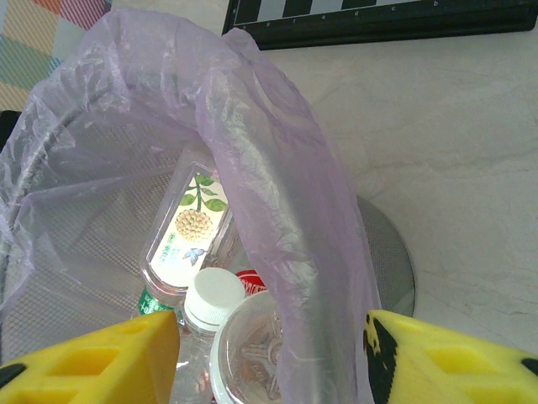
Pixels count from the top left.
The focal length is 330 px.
**In the approach direction, what's the distance between the fingertips and the white bottle at [215, 292] in inches? Don't use digits.**
three inches

**Would the tool's pointing direction hit within 1 inch of the white bottle at [215, 292]? Reply YES or NO.**
NO

